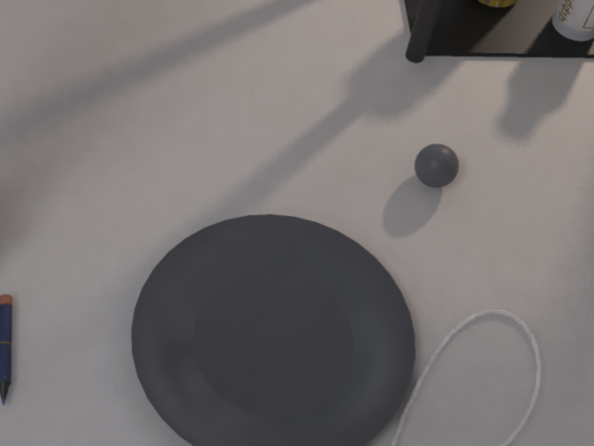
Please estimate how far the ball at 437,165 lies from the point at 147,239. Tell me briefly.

Straight line: 11.1 inches.

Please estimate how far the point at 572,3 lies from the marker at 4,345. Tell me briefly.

Straight line: 26.9 inches.

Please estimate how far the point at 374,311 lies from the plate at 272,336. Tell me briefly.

Straight line: 3.7 inches.

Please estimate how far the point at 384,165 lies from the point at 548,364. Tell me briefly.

Straight line: 9.8 inches.

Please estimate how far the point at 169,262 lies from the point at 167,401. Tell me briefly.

Straight line: 5.1 inches.

